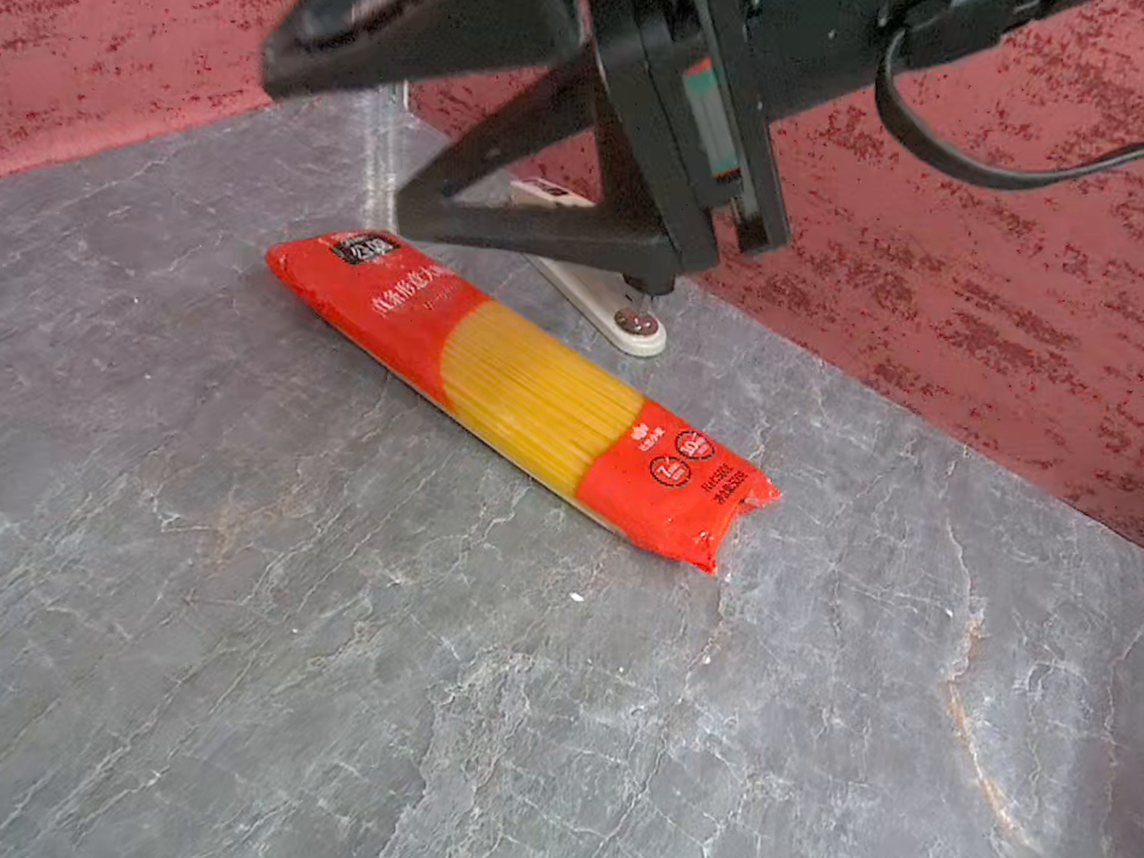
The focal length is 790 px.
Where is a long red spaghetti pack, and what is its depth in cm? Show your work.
Location: (577, 430)
Edges: (286, 243), (730, 527)
Size in the image = √((730 - 286)² + (527 - 243)²) = 527 px
Actual size ≈ 28.3 cm
Distance from the camera = focal length · actual size / size in the image = 790 · 28.3 / 527 = 42.4 cm
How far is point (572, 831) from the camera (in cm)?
29.7
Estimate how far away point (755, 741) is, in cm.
33.7
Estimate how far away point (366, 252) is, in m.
0.446
